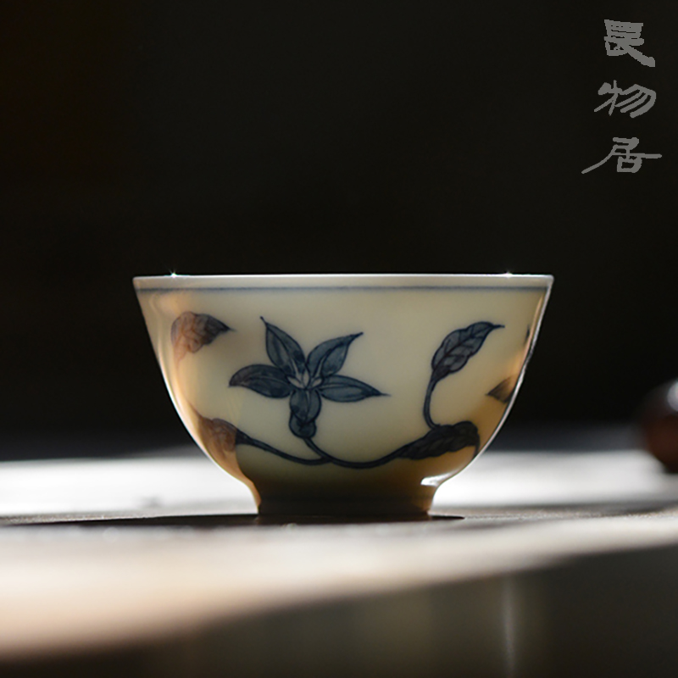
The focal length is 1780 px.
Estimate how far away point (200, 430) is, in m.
0.33
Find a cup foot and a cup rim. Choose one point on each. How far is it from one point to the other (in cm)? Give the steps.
Cup foot: pixel (347, 508), depth ~ 32.0 cm
Cup rim: pixel (346, 280), depth ~ 30.9 cm
Offset across the image ~ 4.1 cm
Depth offset = 32.0 - 30.9 = 1.1 cm
Straight-line distance = sqrt(offset across the image**2 + depth offset**2) = sqrt(4.1**2 + 1.1**2) = 4.2 cm
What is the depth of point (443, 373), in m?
0.32
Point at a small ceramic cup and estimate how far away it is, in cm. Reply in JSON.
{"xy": [344, 380], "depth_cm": 31.3}
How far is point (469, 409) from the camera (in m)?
0.32
